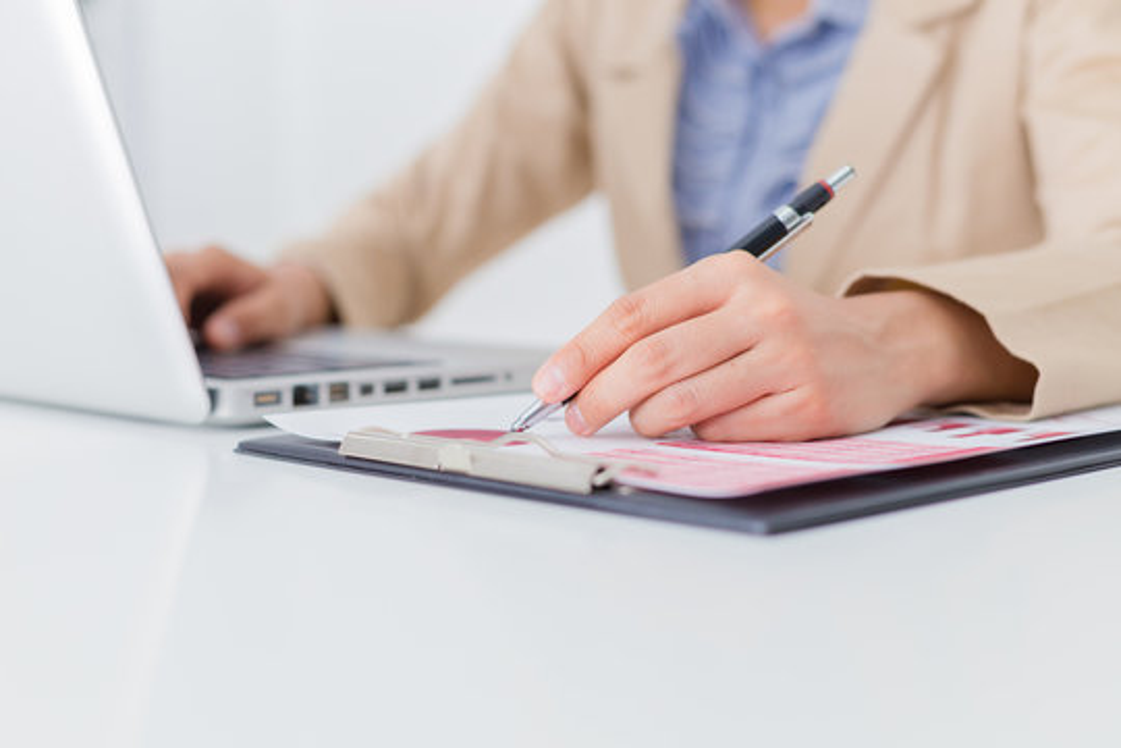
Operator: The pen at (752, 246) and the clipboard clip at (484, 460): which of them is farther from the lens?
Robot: The pen
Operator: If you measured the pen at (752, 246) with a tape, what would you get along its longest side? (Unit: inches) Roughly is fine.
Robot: 6 inches
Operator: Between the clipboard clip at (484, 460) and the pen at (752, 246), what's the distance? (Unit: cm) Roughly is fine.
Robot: 15 centimeters
